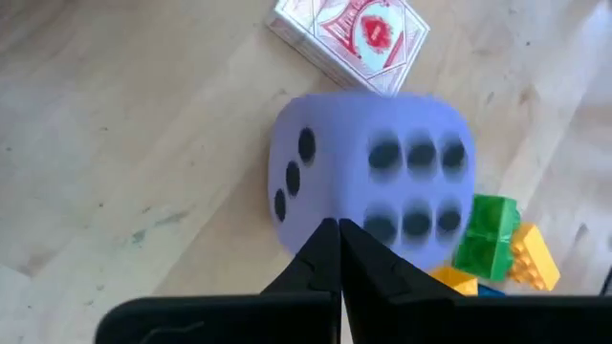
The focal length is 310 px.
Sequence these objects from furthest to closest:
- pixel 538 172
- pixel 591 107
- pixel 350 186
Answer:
pixel 591 107 > pixel 538 172 > pixel 350 186

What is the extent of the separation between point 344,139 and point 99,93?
0.392 feet

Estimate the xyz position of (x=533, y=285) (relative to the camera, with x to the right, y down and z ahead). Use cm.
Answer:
(19.5, 9.6, 26.6)

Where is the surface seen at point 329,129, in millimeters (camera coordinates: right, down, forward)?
(8, -18, 121)

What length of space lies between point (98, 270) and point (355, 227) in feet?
0.430

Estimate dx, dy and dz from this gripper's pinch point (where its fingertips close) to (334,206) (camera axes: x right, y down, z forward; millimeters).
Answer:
(-1, -7, 7)

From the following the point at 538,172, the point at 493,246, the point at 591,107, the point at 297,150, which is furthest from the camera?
the point at 591,107

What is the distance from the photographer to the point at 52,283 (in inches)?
5.56

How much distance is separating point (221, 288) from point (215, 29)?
0.143m

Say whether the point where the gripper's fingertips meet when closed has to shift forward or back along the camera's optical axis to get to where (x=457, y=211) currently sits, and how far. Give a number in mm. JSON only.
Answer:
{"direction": "forward", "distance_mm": 27}

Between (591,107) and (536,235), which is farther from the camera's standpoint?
(591,107)

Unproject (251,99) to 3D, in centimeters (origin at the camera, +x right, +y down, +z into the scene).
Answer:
(-3.3, -4.3, 17.7)

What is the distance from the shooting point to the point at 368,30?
0.189m

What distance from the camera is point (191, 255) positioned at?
167 mm

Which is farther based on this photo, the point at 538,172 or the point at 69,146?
the point at 538,172

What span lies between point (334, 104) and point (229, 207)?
8.7cm

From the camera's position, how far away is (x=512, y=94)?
0.906 feet

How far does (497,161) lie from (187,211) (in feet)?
0.847

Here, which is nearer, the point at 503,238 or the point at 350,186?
the point at 350,186

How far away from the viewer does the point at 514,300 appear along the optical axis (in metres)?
0.034

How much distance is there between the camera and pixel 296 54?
0.616ft

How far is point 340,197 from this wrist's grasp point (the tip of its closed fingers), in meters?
0.012

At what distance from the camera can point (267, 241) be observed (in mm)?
185

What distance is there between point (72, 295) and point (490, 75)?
324 millimetres

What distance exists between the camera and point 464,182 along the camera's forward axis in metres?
0.137

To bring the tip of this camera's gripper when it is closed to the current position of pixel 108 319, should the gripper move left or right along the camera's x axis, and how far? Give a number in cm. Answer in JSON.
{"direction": "left", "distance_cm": 3.3}

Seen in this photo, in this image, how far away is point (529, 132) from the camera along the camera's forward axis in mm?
290
